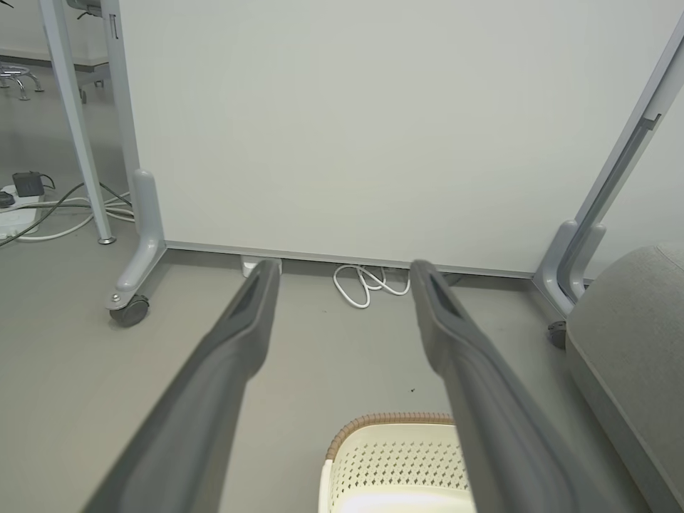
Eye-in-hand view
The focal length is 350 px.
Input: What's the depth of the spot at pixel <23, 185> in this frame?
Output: The depth is 97.0 cm.
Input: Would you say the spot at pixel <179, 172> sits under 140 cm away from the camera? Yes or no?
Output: yes
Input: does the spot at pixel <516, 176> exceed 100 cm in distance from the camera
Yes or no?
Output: no
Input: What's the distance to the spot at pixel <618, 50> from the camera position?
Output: That's 58.8 cm.
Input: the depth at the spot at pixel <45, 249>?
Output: It's 84.2 cm away.
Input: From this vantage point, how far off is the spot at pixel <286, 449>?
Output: It's 53.9 cm away.
